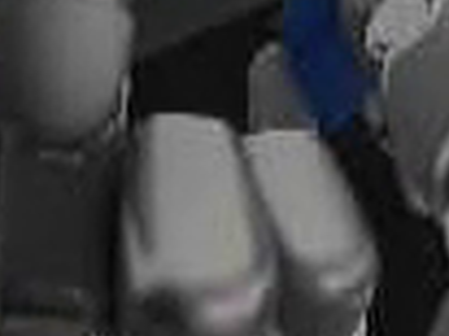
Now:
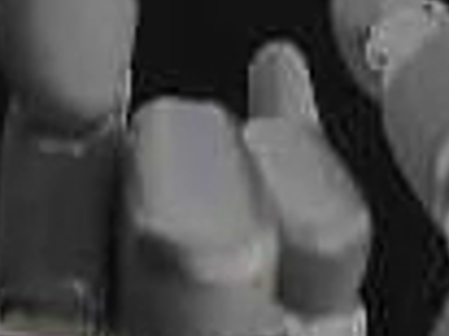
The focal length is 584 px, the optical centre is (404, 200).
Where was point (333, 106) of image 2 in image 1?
out of view
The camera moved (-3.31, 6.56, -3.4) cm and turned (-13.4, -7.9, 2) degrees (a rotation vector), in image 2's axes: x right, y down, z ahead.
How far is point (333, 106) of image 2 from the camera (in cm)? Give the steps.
In image 1: out of view, so can't triangulate
Depth ≈ 69.4 cm
